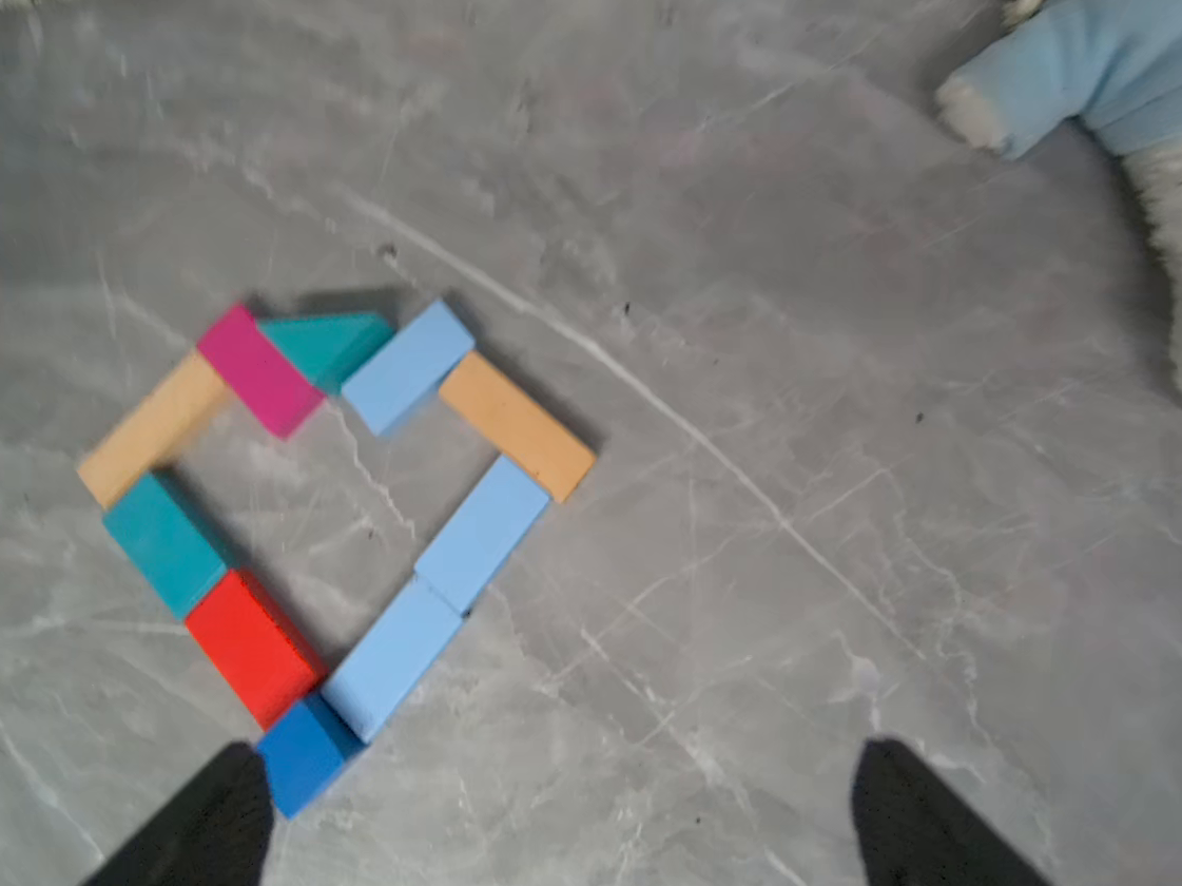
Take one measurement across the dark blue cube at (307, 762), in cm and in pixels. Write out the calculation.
True span ≈ 3.1 cm
Edges: (275, 725), (328, 785)
Span in the image = √((328 − 275)² + (785 − 725)²) = 80 px
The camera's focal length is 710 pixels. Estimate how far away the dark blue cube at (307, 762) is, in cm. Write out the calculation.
Distance = focal length × true span ÷ span in the image = 710 × 3.1 ÷ 80 = 27.5 cm
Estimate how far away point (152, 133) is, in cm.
38.5
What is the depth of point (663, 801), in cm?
28.9
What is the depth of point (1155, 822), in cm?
27.3
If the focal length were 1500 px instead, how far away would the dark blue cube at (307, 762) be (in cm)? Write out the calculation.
Distance = focal length × true span ÷ span in the image = 1500 × 3.1 ÷ 80 = 58.1 cm
